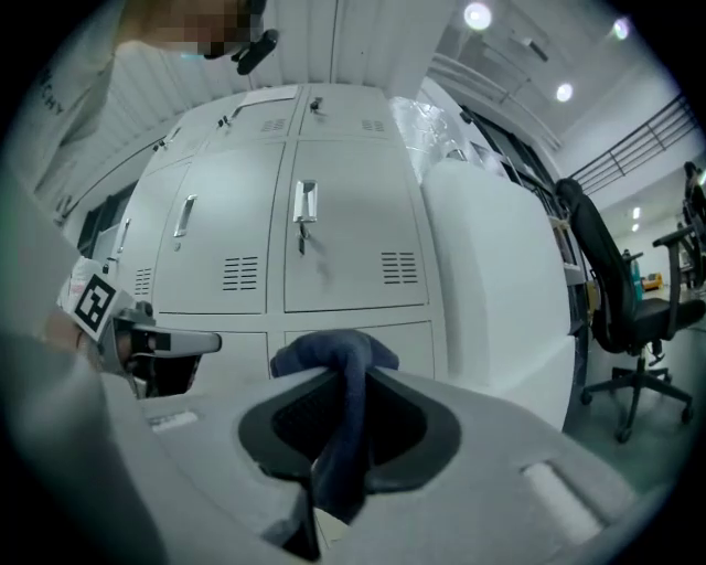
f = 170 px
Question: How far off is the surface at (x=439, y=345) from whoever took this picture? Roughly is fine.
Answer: The camera is 29 cm from the surface at (x=439, y=345).

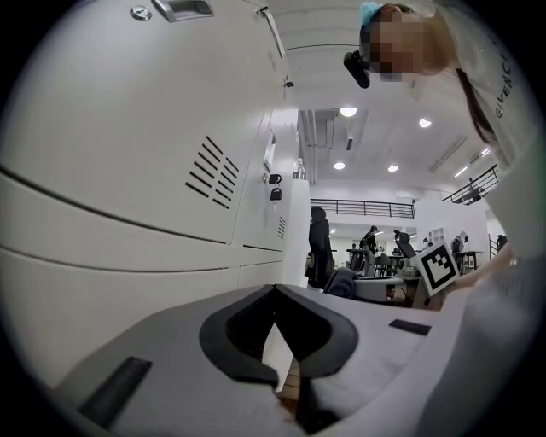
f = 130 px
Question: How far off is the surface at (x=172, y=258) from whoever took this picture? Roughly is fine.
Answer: The camera is 9 cm from the surface at (x=172, y=258).

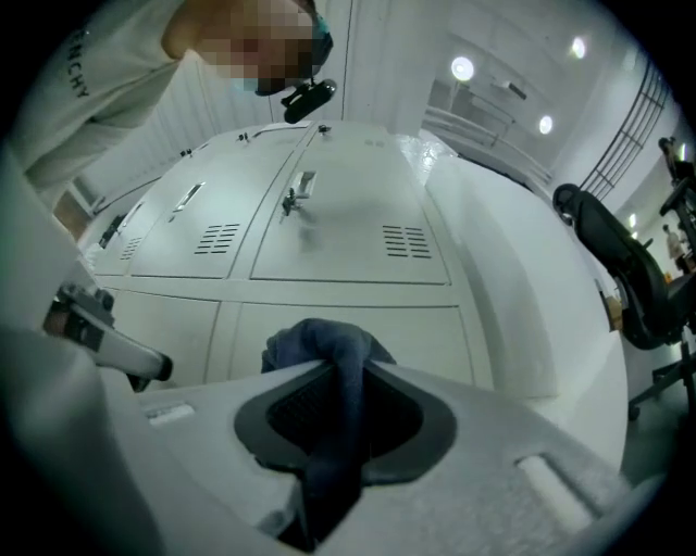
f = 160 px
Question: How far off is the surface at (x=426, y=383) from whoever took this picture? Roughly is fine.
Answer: The camera is 7 cm from the surface at (x=426, y=383).

